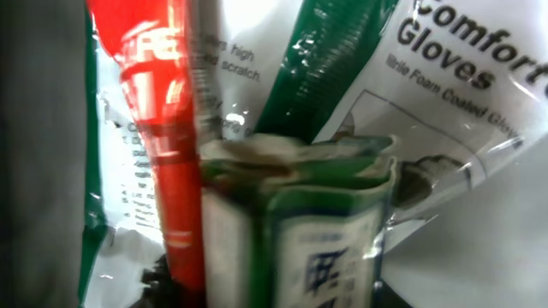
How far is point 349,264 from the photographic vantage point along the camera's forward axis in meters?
0.058

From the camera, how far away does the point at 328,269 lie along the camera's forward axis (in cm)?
5.7

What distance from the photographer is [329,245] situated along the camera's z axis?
55 millimetres

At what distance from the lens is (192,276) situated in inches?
2.60

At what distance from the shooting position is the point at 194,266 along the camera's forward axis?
6.6 cm

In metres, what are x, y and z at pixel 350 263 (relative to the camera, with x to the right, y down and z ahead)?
(0.016, 0.023, 0.058)

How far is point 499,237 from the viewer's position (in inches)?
3.77

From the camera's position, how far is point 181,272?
6.7 centimetres

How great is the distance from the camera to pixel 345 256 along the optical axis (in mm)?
57

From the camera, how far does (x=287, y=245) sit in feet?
0.176

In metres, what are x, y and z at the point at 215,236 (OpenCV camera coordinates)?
(-0.012, 0.017, 0.058)

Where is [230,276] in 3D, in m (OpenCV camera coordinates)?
(-0.009, 0.025, 0.057)
